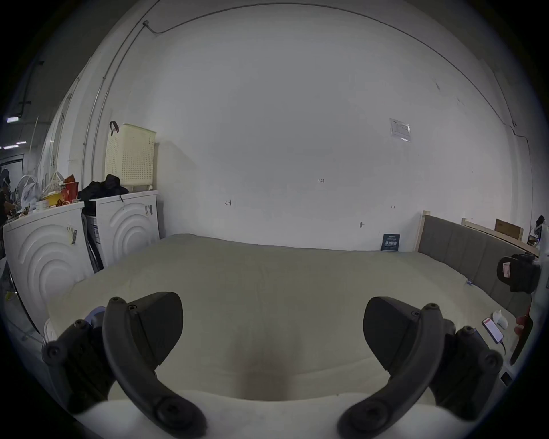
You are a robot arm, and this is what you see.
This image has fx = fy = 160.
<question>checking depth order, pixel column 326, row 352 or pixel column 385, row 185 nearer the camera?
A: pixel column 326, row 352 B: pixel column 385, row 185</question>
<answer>A</answer>
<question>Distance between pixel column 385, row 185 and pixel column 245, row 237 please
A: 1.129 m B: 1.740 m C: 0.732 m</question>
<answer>A</answer>
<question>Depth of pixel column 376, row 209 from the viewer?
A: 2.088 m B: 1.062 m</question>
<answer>B</answer>
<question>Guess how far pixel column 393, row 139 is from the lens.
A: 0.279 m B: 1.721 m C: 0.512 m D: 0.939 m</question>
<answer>D</answer>
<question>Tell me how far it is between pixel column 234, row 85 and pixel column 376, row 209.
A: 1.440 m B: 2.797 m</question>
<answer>A</answer>
